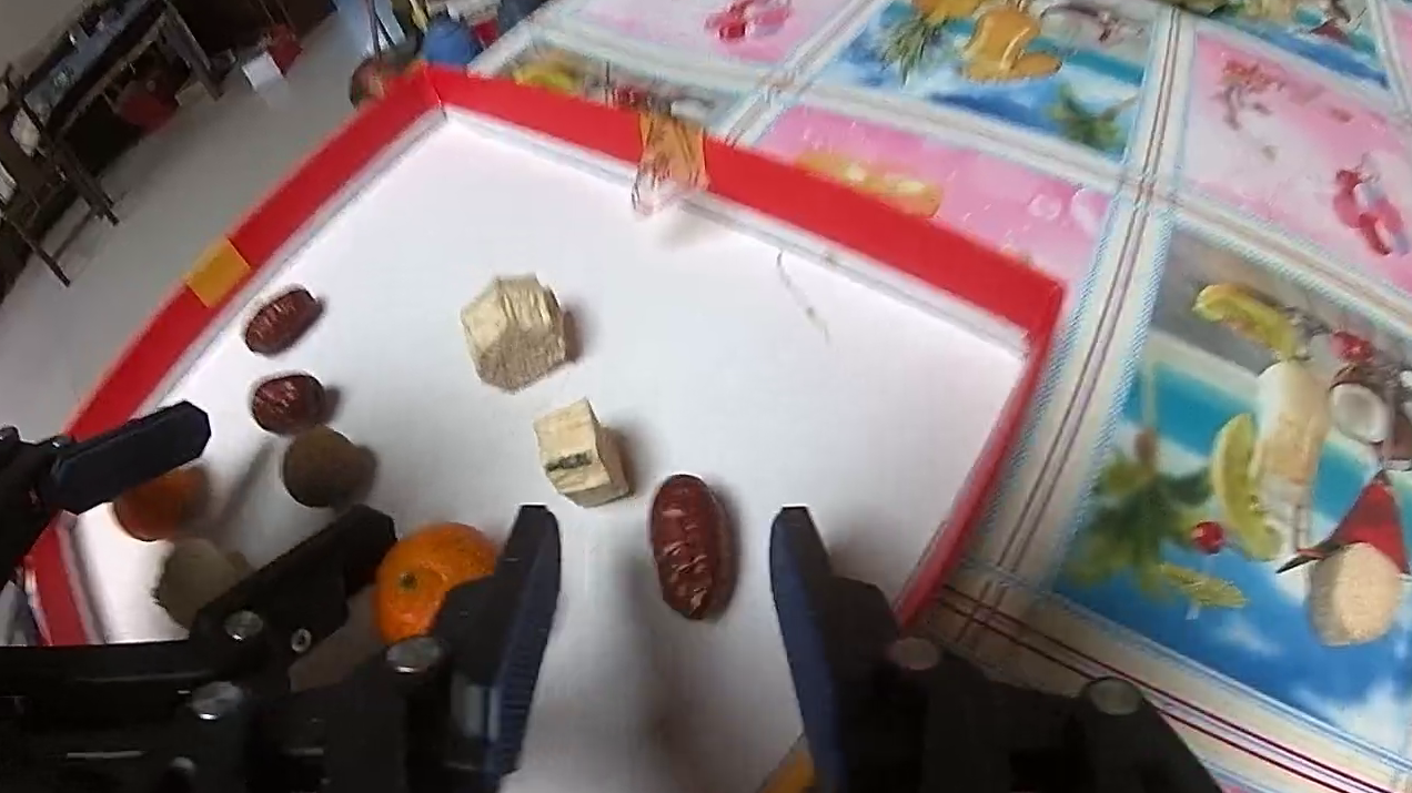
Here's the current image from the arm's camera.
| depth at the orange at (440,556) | 125 mm |
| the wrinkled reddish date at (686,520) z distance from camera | 136 mm |
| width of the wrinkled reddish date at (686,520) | 16 mm |
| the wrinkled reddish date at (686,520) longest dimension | 30 mm |
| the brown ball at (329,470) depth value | 164 mm |
